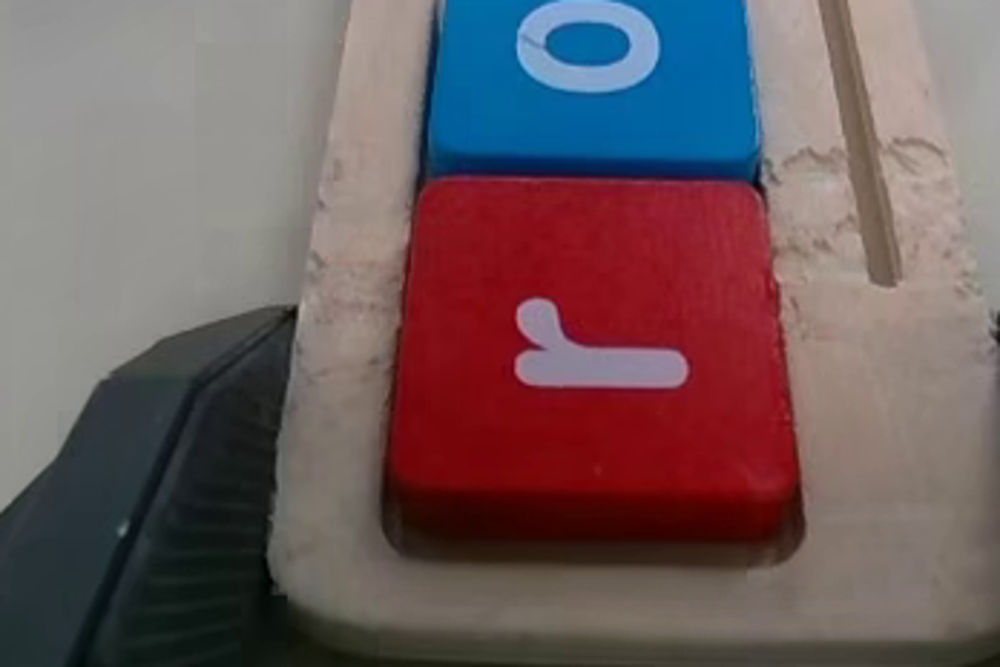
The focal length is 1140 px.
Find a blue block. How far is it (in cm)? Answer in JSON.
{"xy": [593, 58], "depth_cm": 11.3}
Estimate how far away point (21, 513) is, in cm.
6.5
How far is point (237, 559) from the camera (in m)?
0.08
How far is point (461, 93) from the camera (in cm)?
11.0
